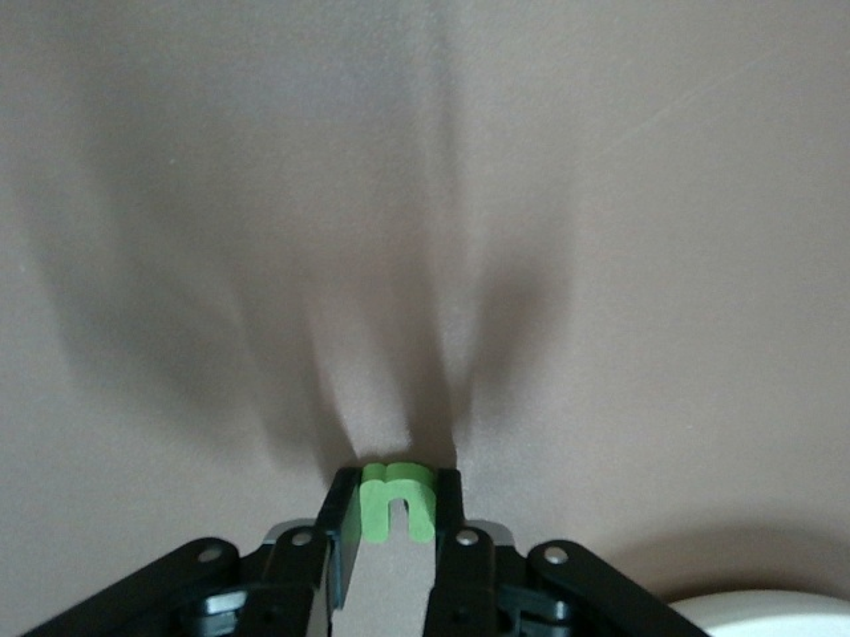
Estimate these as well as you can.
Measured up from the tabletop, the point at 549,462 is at 0.0 centimetres.
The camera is 13.4 centimetres above the tabletop.
